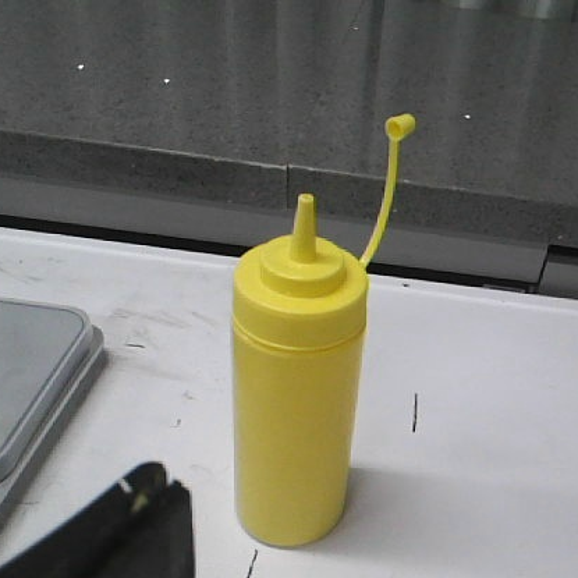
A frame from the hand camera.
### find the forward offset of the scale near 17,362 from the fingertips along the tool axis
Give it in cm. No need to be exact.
29 centimeters

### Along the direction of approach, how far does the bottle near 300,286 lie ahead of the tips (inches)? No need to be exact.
7 inches

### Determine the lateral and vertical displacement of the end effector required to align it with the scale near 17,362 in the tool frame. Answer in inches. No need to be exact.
Left 9 inches, down 4 inches

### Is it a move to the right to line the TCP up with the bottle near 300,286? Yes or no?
No

